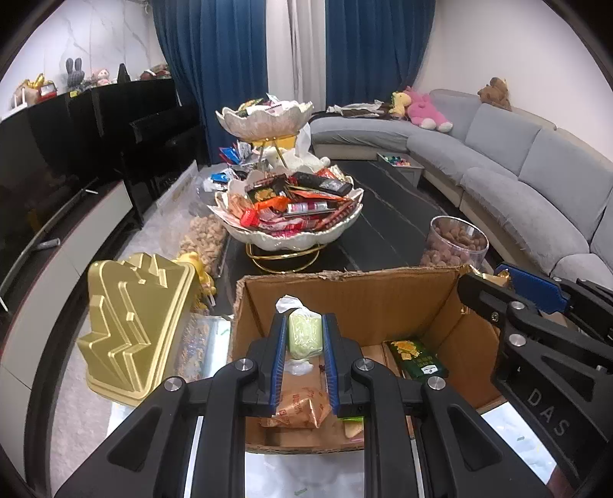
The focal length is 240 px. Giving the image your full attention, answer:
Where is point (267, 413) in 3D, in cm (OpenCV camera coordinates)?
(-1.2, 5.1, 6.7)

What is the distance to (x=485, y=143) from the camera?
4.106 feet

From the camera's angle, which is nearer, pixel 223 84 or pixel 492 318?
pixel 492 318

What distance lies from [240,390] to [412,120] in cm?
244.5

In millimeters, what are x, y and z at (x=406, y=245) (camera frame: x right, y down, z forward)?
(228, -33, 488)

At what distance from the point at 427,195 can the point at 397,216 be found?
1.223 m

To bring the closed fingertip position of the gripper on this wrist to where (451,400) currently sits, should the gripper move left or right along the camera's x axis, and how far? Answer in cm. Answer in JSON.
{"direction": "right", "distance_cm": 4.8}

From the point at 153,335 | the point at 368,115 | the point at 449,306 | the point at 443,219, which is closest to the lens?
the point at 153,335

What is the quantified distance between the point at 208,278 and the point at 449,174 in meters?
1.347

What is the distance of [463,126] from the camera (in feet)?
4.840

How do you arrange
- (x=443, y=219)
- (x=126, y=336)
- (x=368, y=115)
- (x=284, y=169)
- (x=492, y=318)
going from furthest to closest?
1. (x=368, y=115)
2. (x=284, y=169)
3. (x=443, y=219)
4. (x=126, y=336)
5. (x=492, y=318)

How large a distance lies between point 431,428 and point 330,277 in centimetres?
16.9

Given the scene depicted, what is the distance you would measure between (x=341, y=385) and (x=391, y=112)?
239.0 cm

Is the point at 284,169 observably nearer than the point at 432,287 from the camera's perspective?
No

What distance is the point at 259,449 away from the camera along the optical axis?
110 mm

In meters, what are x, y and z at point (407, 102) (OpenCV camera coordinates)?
(1.054, -1.604, 1.822)

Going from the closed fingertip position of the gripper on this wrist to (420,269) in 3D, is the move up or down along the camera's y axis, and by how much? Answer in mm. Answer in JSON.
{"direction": "up", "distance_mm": 25}

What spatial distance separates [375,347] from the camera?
0.302m

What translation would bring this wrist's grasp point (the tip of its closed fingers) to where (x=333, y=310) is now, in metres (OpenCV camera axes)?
(0.032, 0.018, 0.115)

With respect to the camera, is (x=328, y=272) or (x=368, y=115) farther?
(x=368, y=115)

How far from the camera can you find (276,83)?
1820 millimetres

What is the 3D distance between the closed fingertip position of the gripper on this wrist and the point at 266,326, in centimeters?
14.5

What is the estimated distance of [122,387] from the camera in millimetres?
159

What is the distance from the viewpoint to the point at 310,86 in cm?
193.4

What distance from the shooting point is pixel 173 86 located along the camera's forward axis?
1.729 m

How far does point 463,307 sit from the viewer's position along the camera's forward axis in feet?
0.694

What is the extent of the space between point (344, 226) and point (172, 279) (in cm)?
26.7
